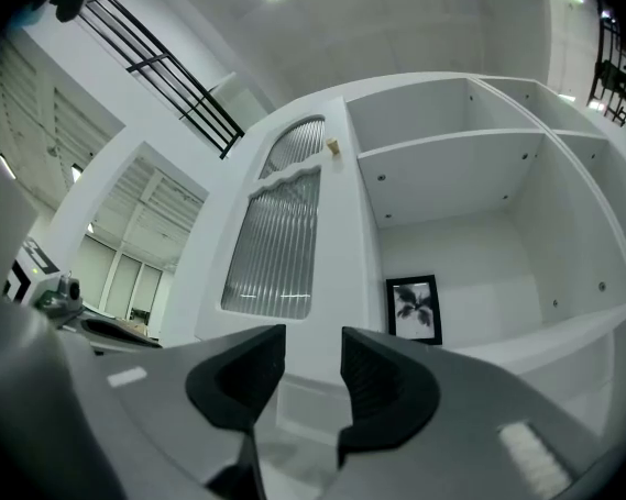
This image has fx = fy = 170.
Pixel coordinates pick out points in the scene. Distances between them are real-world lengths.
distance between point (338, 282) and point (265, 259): 129 millimetres
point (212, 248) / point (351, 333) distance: 989 millimetres
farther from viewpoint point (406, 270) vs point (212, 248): Point (212, 248)
